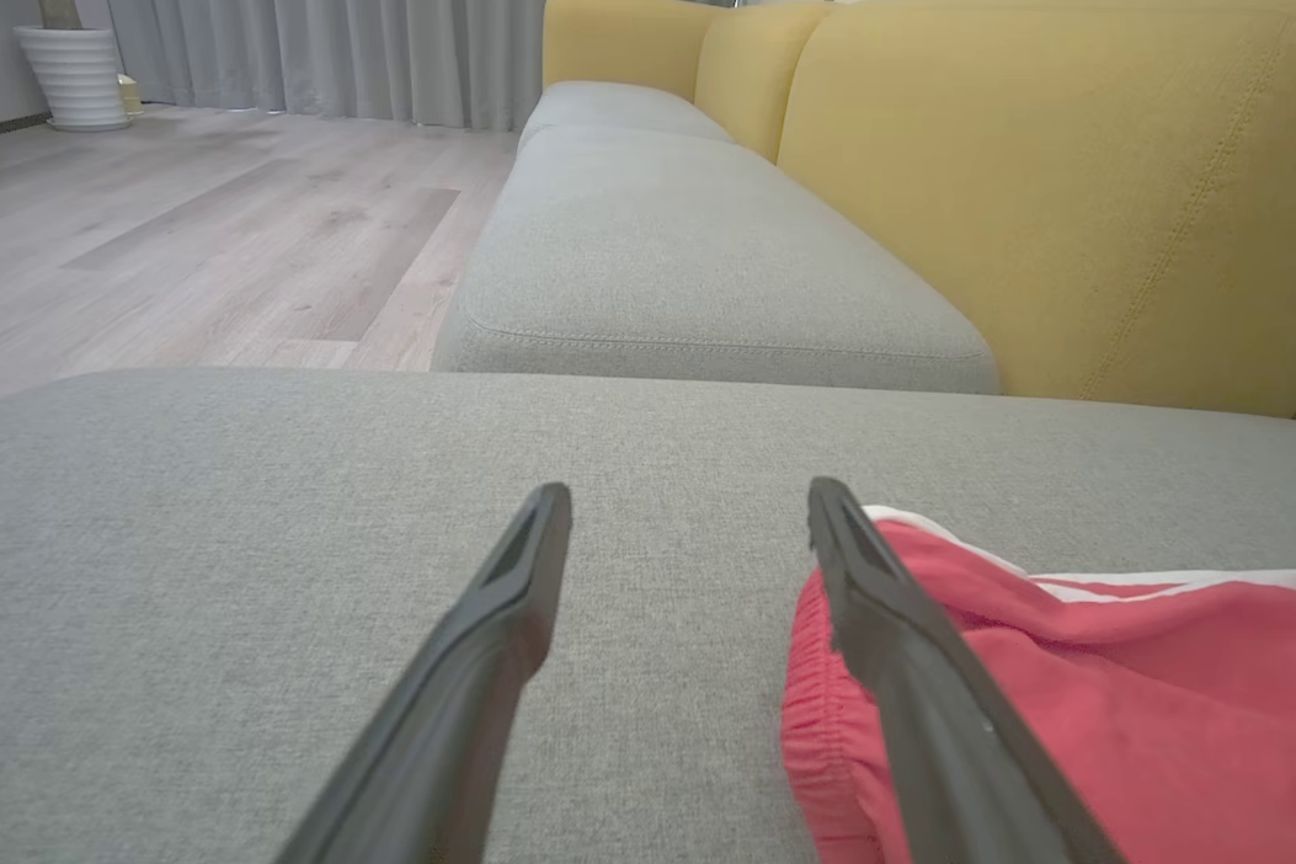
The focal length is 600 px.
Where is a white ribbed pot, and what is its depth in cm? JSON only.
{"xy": [70, 56], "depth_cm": 216.8}
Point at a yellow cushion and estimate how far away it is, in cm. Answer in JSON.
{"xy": [1147, 160], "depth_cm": 51.0}
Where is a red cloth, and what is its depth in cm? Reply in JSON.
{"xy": [1241, 699], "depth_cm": 19.8}
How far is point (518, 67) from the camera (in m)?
3.14
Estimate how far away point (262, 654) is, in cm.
19.0
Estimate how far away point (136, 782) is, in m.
0.15
